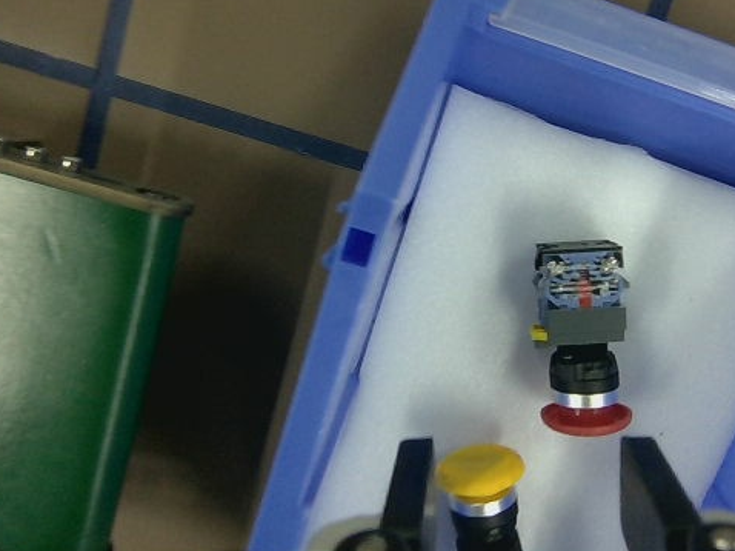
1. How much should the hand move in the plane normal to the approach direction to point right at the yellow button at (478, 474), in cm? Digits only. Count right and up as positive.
-1.0, -6.4
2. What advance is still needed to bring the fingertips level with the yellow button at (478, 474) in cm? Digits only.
13.5
